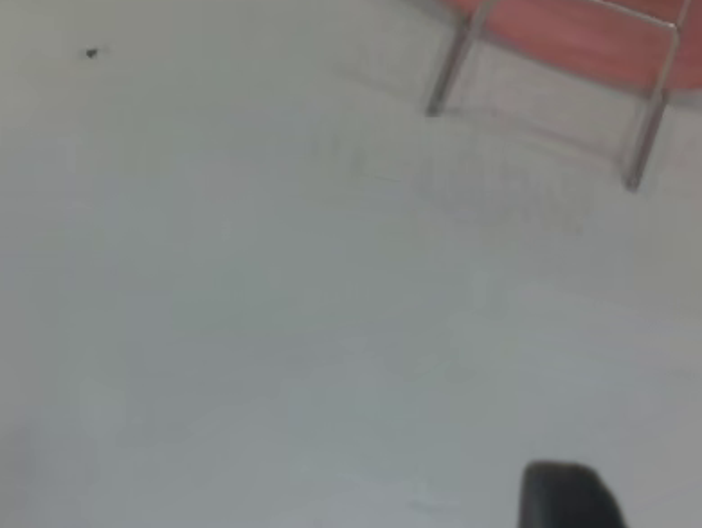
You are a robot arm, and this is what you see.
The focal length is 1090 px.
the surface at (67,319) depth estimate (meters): 0.418
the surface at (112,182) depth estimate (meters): 0.438
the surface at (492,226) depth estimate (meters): 0.434
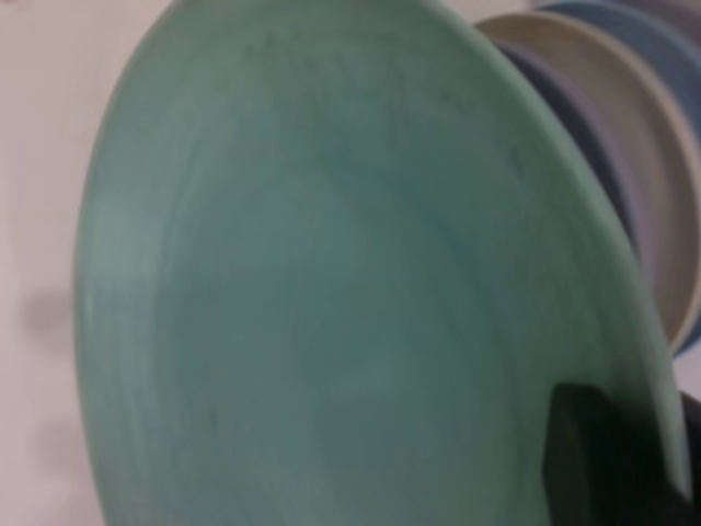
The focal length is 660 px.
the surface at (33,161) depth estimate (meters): 0.341
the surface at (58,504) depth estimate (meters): 0.341
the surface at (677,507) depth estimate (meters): 0.082
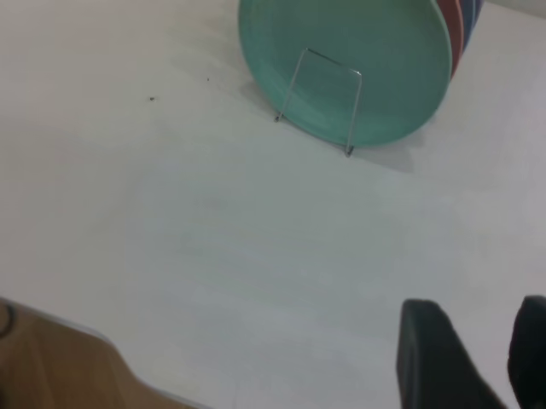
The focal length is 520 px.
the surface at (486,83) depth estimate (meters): 0.606
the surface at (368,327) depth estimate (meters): 0.442
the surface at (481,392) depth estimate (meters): 0.083
